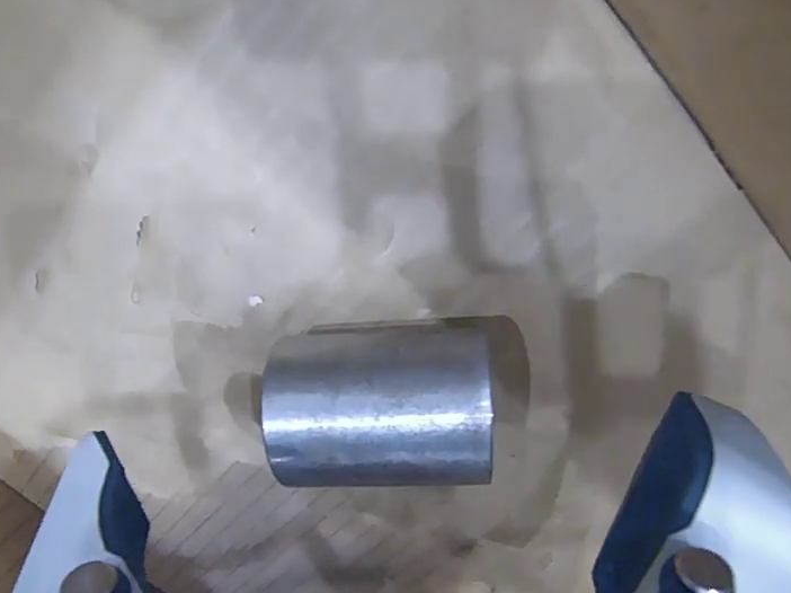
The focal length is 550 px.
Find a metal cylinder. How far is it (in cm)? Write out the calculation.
Pixel: (380, 417)
Endpoints: (260, 407), (492, 403)
Apparent size = √((492 - 260)² + (407 - 403)²) = 232 px
Actual size ≈ 5.4 cm
Distance from the camera = focal length · actual size / apparent size = 550 · 5.4 / 232 = 12.8 cm
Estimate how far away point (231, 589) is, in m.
0.194
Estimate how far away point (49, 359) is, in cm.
15.9
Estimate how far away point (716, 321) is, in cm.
14.2
